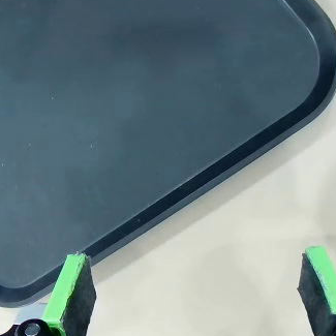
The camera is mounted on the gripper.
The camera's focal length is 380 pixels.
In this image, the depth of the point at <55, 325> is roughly 10cm.
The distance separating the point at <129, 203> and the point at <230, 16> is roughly 15cm.
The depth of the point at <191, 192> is 24cm.
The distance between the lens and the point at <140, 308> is 25cm.
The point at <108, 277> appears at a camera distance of 26cm.
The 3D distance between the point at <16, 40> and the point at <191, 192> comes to 20cm.
